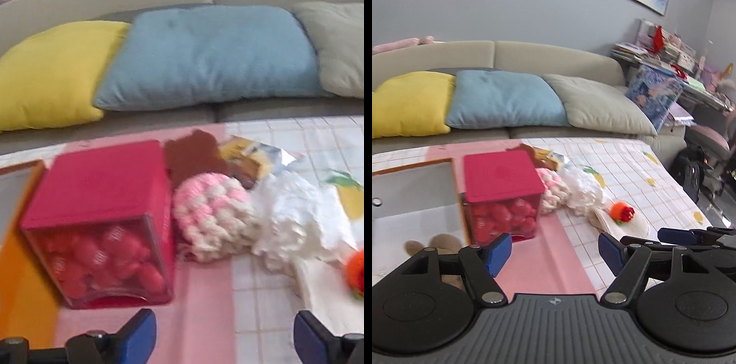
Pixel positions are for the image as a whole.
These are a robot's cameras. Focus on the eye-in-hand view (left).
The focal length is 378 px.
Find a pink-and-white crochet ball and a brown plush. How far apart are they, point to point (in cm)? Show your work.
Pink-and-white crochet ball: at (216, 212), depth ~ 38.4 cm
Brown plush: at (194, 159), depth ~ 46.0 cm
Offset across the image ~ 7.5 cm
Depth offset = 46.0 - 38.4 = 7.6 cm
Distance = sqrt(offset across the image**2 + depth offset**2) = sqrt(7.5**2 + 7.6**2) = 10.7 cm
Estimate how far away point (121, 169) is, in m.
0.33
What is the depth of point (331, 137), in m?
0.55
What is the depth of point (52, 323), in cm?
34.2
